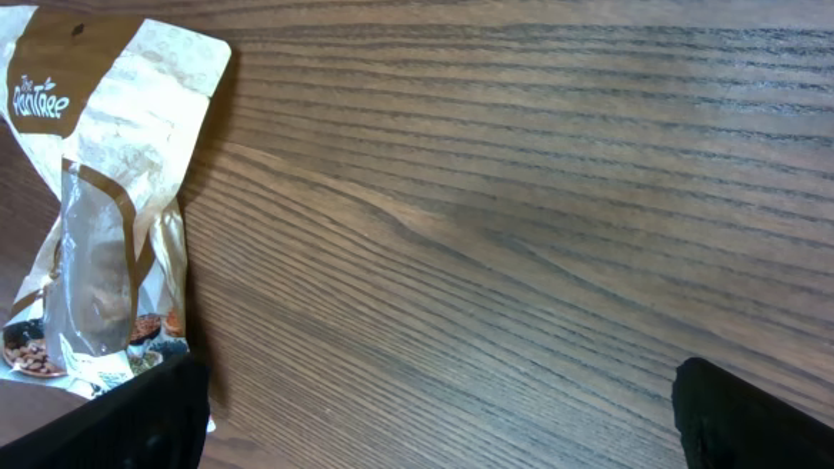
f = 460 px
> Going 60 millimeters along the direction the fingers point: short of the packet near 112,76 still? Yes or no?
Yes.
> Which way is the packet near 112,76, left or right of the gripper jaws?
Left.
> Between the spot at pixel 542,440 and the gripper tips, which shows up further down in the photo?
The spot at pixel 542,440.
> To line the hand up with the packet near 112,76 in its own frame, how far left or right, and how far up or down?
Left 152 millimeters / up 40 millimeters.
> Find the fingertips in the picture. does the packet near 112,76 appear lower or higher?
Higher.
